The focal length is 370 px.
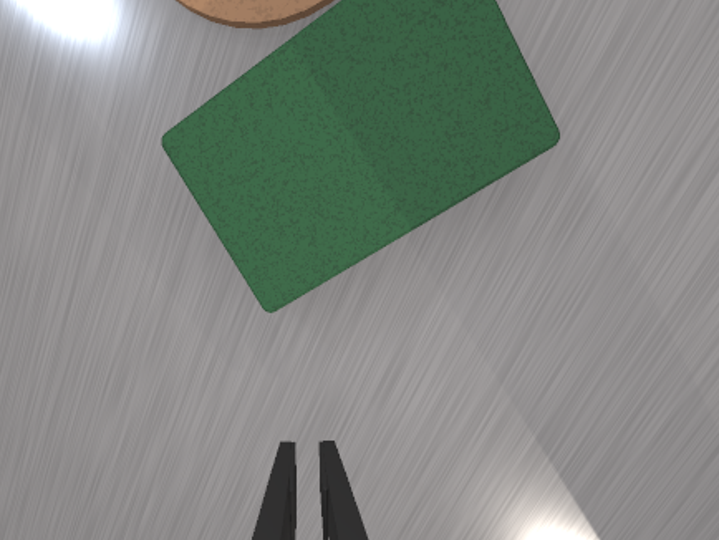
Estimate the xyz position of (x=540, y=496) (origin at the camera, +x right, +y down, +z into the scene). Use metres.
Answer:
(0.075, 0.097, 0.156)

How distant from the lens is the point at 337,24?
0.117 meters

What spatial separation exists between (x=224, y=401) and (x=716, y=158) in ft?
0.657

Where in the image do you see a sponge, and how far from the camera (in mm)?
(365, 123), 119 mm

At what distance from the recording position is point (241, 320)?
0.147m

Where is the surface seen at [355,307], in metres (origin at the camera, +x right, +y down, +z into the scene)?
(-0.003, 0.017, 0.149)

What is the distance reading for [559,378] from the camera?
0.153m

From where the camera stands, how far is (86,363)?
146 mm

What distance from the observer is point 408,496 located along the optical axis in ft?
0.505

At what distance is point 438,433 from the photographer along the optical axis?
6.01 inches

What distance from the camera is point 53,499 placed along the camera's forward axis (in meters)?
0.149

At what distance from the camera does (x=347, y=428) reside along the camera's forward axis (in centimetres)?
15.1
